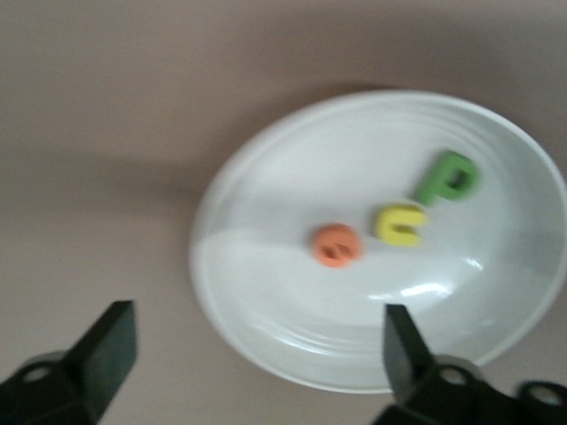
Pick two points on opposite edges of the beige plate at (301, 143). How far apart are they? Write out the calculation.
Actual size ≈ 19.6 cm
Opposite edges: (196, 293), (566, 186)
Size in the image = √((566 - 196)² + (293 - 186)²) = 385 px
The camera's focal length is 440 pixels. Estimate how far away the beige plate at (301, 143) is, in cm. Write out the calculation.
Depth = focal length × actual size / size in the image = 440 × 19.6 / 385 = 22.4 cm
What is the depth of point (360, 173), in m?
0.229
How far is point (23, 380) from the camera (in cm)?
10.2
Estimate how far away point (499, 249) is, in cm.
24.6
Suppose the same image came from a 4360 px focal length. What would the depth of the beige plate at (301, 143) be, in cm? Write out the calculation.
Depth = focal length × actual size / size in the image = 4360 × 19.6 / 385 = 222.0 cm
